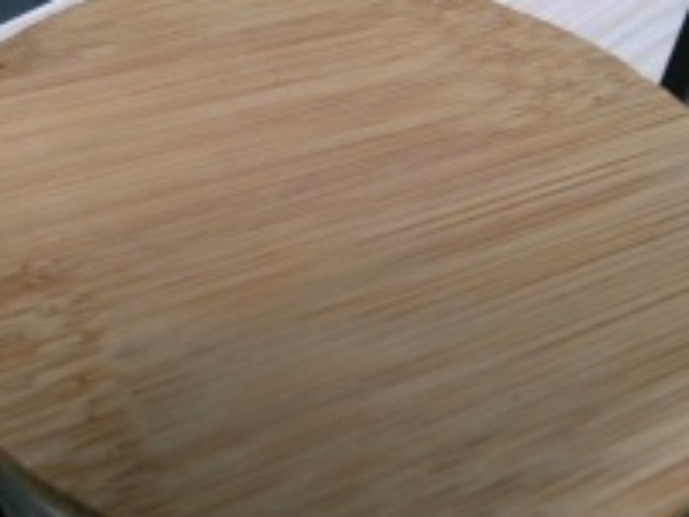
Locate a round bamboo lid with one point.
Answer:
(339, 263)

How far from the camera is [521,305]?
60 millimetres

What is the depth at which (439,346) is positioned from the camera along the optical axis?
0.056 meters

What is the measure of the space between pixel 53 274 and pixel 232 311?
0.014m

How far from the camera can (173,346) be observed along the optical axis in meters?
0.052

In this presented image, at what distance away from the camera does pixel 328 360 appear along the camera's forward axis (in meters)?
0.054

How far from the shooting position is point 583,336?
0.059 meters

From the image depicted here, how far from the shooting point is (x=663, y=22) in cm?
34.9

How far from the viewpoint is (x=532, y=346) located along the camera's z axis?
0.057 meters

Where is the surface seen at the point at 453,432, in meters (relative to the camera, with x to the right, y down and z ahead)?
(0.007, 0.012, 0.051)

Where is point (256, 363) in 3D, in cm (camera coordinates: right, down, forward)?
(-0.6, 0.7, 5.2)

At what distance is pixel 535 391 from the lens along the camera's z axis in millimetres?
55
